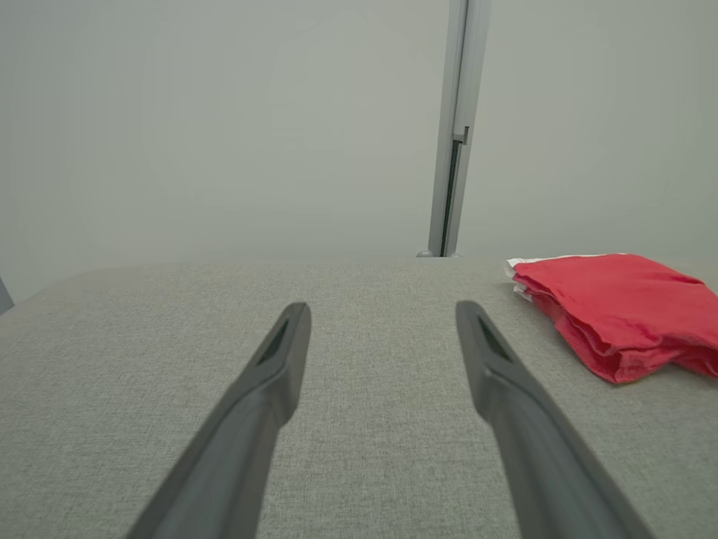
**quick q: point [176, 139] farther from cam than point [181, 300]?
Options: Yes | No**
Yes

**In the actual world, point [266, 284] is how far from point [653, 142]?
Options: 15.1 in | 32.0 in | 67.6 in | 7.1 in**
32.0 in

**Which sits closer to the camera, point [288, 202] or point [266, 284], in this frame?
Options: point [266, 284] | point [288, 202]**
point [266, 284]

**State how much farther from the camera point [653, 142] is than point [60, 448].
Options: 18.8 in | 10.2 in | 34.5 in**
18.8 in

